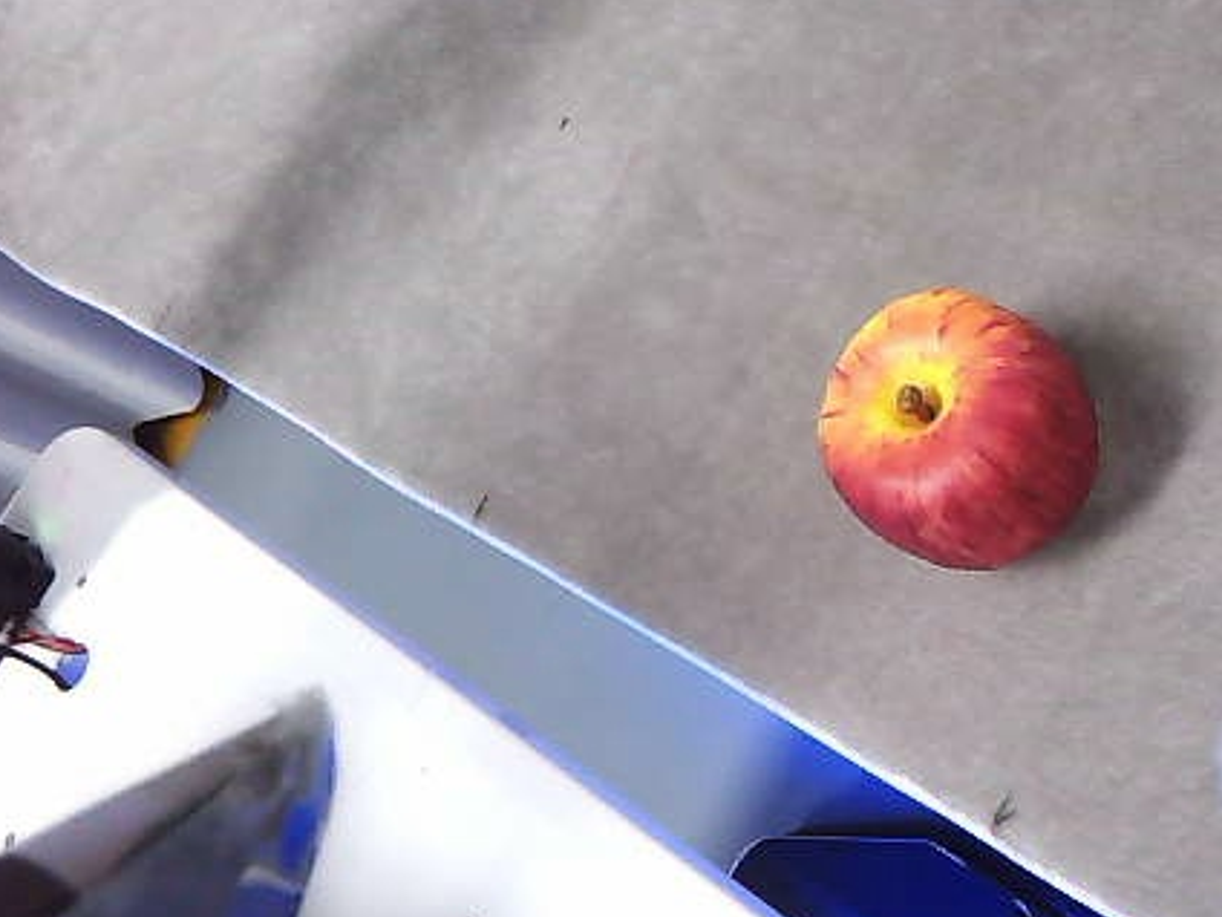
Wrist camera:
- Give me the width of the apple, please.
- 3 inches
